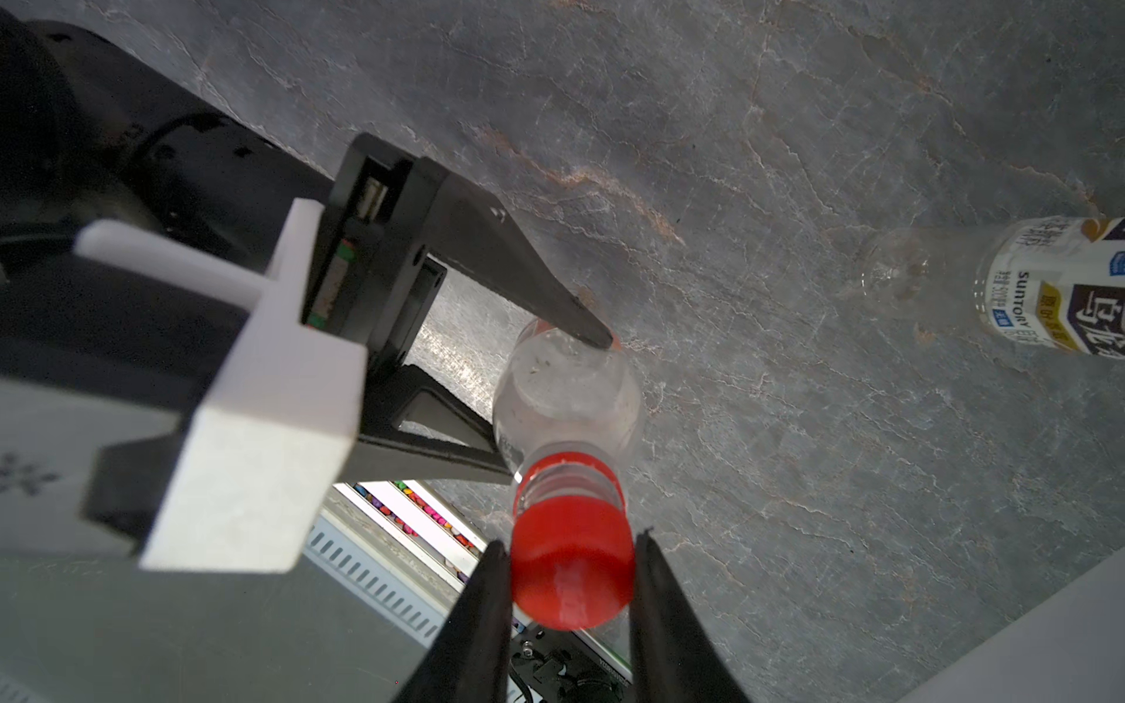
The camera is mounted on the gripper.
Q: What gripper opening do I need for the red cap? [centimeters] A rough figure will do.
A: 3 centimetres
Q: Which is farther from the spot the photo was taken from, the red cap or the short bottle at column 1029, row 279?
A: the short bottle
